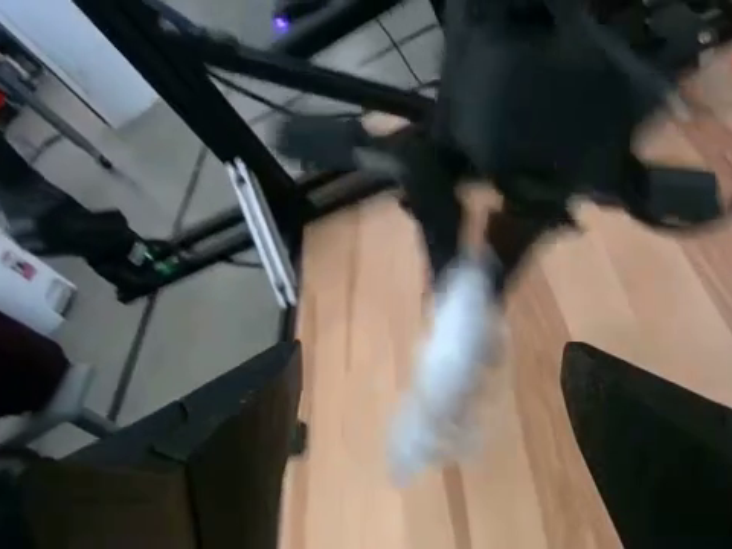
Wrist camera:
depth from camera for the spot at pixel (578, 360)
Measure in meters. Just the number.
0.097
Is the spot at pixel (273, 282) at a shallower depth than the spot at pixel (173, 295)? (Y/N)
Y
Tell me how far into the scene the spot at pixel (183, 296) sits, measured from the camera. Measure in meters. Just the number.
2.107
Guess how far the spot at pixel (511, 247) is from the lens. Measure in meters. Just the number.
0.200
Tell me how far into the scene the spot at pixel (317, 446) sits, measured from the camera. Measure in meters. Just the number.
0.382
